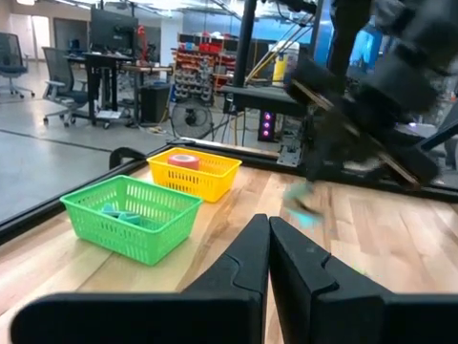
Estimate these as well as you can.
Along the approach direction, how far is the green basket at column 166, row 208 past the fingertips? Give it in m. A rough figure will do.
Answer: 0.37 meters ahead.
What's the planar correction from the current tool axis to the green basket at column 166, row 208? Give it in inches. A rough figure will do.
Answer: You'd move 5 inches to the left and 7 inches down.
